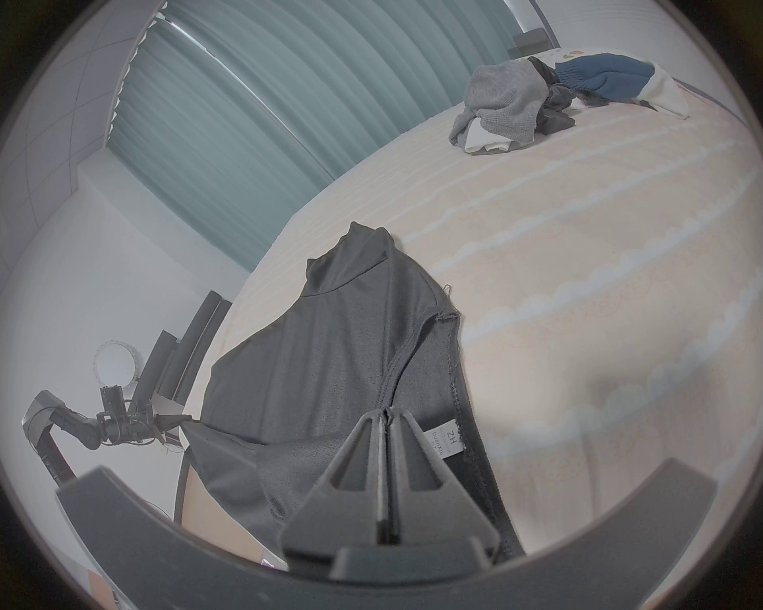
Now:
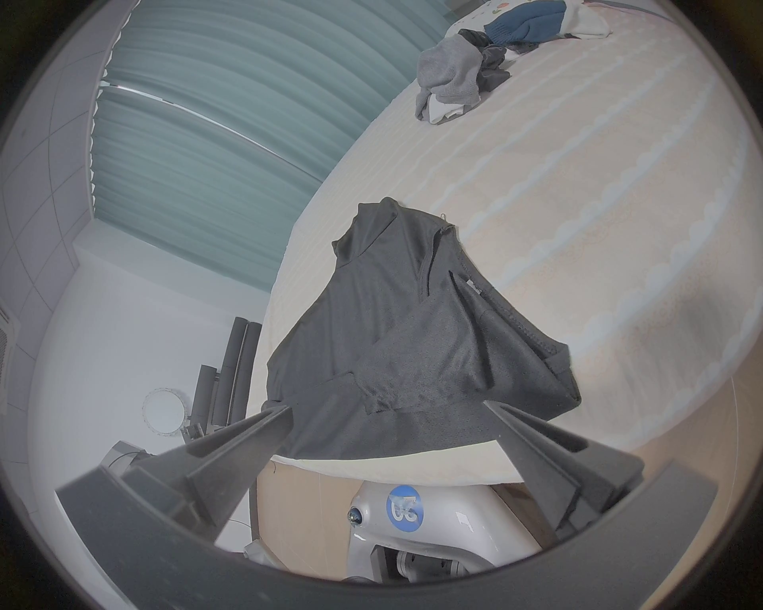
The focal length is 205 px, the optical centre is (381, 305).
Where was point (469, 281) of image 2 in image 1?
[451, 423]
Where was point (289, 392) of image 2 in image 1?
[219, 418]
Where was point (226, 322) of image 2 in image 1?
[201, 293]
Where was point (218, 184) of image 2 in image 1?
[231, 152]
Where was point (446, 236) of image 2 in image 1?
[444, 325]
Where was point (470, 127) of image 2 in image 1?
[514, 170]
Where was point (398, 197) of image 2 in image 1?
[397, 232]
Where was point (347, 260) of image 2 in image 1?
[315, 290]
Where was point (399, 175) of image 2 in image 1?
[408, 203]
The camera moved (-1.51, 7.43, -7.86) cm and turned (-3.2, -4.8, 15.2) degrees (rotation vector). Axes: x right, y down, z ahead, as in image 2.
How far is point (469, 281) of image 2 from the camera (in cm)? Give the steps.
Same point in image 1: (451, 423)
Lens distortion: too large to triangulate
Depth ≈ 19.1 cm
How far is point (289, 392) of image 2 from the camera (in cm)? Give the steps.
Same point in image 1: (219, 418)
Lens distortion: too large to triangulate
Depth ≈ 42.3 cm
